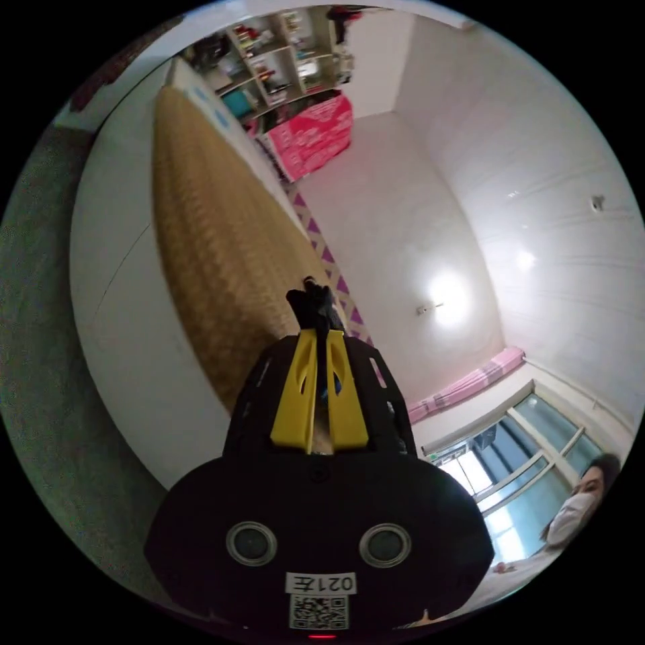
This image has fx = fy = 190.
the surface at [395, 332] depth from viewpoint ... 8.5 ft
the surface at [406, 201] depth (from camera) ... 6.6 ft
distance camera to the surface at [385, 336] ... 8.6 ft
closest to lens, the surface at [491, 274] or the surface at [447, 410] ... The surface at [491, 274]
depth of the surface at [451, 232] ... 6.7 ft
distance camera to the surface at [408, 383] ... 9.0 ft
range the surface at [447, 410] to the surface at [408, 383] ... 2.6 ft
